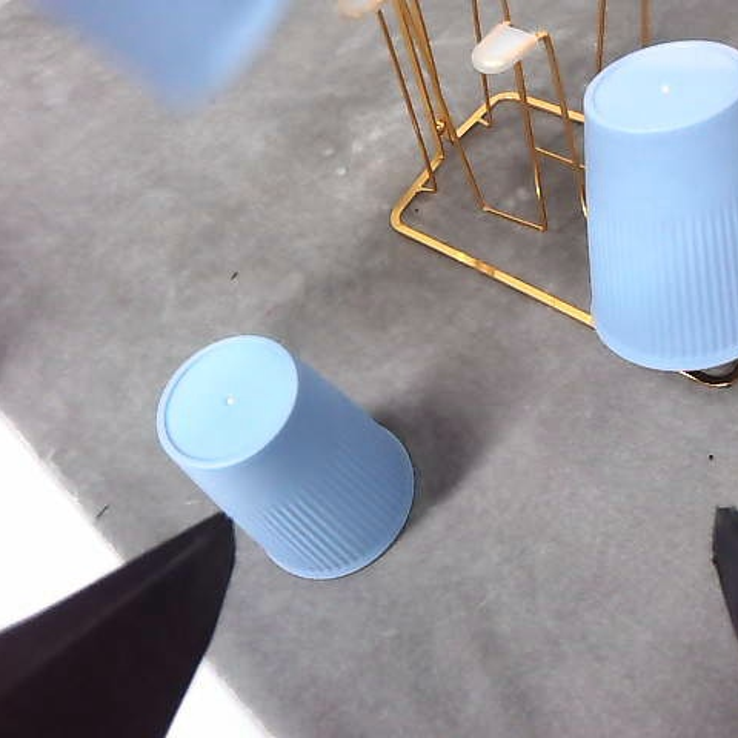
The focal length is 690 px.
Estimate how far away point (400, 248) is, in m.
0.423
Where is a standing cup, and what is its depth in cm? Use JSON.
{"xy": [285, 457], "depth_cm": 25.6}
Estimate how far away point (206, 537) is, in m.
0.112
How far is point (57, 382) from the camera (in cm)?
42.6
